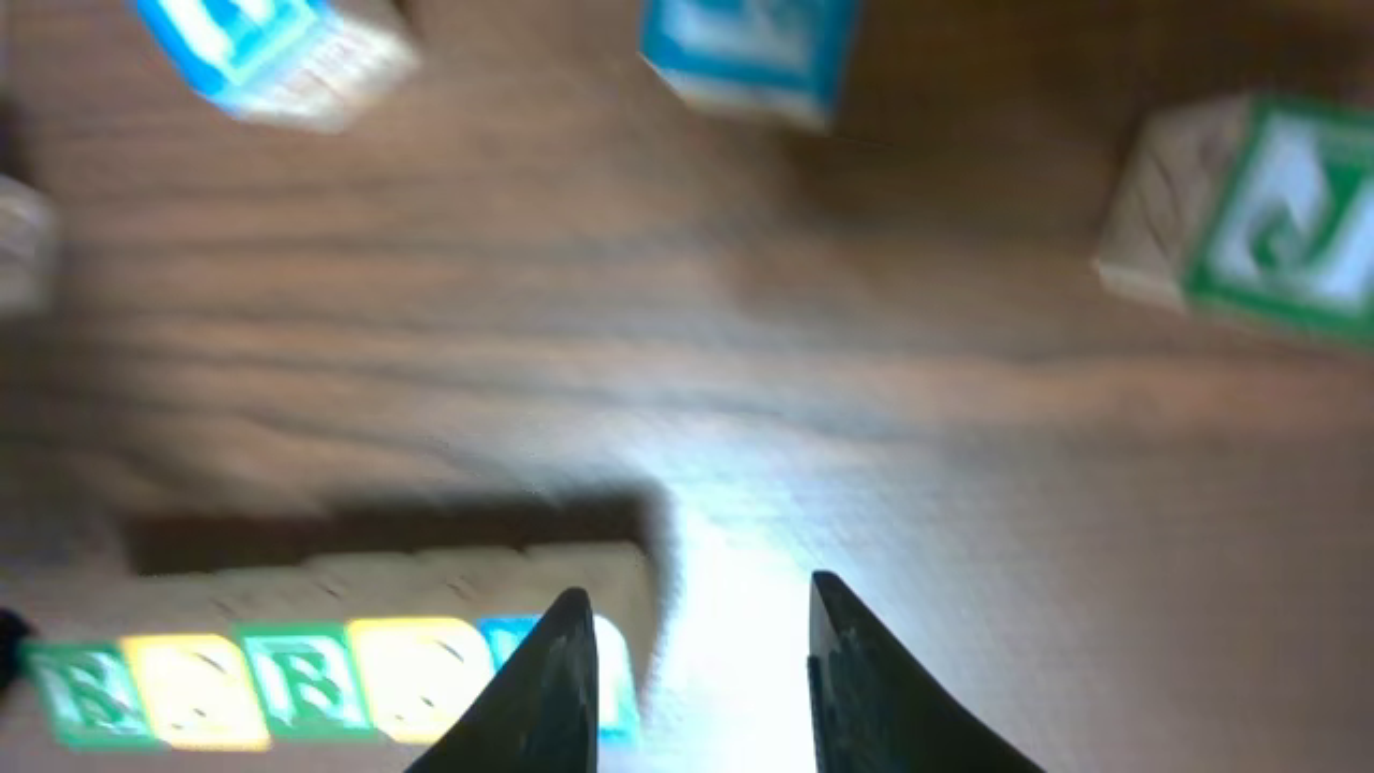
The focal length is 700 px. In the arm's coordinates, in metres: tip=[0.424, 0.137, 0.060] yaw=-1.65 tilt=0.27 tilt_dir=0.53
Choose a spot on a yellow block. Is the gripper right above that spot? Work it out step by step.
Yellow block: pixel (194, 679)
Going straight down, the gripper lands at: (727, 473)
Gap right in the image ~ -0.123 m
Gap up in the image ~ -0.048 m
Image right, in the arm's axes = (cos(yaw), sin(yaw)) = (cos(-1.65), sin(-1.65)) = (-0.079, -0.997)
Image up, in the arm's axes = (-sin(yaw), cos(yaw)) = (0.997, -0.079)
Move = gap right * image right + gap up * image up = -0.123 * (-0.079, -0.997) + (-0.048) * (0.997, -0.079) = (-0.038, 0.126) m
New position = tip + move = (0.424, 0.137) + (-0.038, 0.126) = (0.386, 0.263) m
Length of the move = sqrt((-0.038)**2 + 0.126**2) = 0.132 m
Lined up (within 0.02 m)? 0.132 >= 0.02, so no
